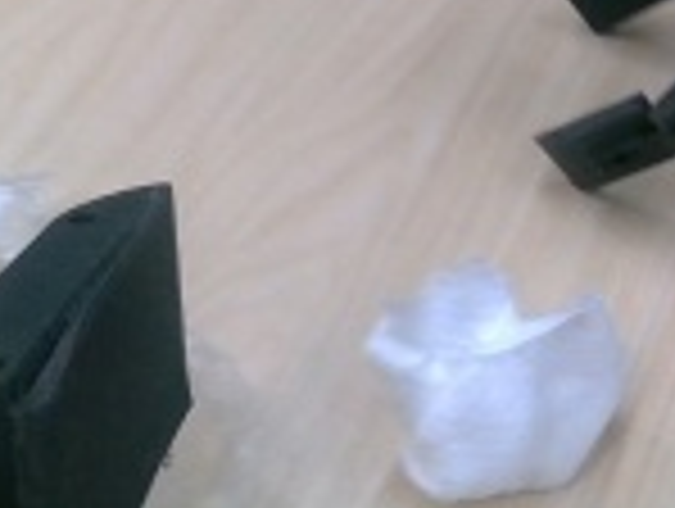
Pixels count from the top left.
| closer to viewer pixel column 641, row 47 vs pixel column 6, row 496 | Pixel column 6, row 496. |
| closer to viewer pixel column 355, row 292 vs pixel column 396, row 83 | Pixel column 355, row 292. |
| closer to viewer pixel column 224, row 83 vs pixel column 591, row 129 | Pixel column 591, row 129. |
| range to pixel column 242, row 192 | 0.321 m. |
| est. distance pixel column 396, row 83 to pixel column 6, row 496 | 0.300 m. |
